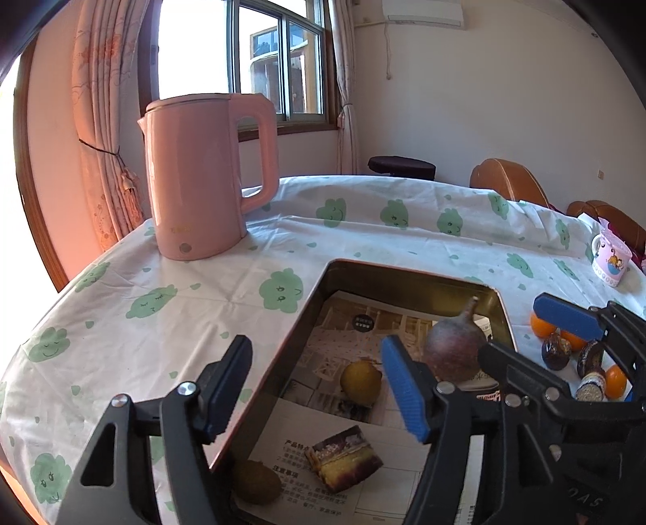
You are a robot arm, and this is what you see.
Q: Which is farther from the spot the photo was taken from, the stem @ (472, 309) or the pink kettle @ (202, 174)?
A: pink kettle
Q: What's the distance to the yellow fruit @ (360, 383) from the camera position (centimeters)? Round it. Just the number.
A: 14
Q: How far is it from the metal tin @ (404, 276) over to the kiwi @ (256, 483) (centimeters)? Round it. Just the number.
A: 18
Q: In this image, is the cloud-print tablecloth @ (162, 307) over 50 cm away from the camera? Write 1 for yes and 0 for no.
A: 0
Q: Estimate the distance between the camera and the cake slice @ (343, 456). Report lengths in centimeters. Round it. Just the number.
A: 9
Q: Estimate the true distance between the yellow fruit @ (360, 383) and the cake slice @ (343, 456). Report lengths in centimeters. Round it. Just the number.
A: 5
